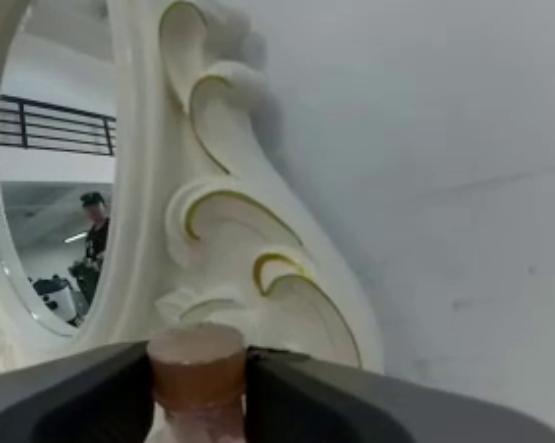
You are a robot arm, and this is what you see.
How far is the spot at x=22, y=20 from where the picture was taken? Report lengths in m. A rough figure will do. 0.34 metres
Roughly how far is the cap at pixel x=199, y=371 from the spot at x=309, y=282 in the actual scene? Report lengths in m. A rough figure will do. 0.08 metres
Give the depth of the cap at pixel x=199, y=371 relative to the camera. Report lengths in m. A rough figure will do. 0.10 metres
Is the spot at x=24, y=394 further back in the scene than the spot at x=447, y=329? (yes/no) no
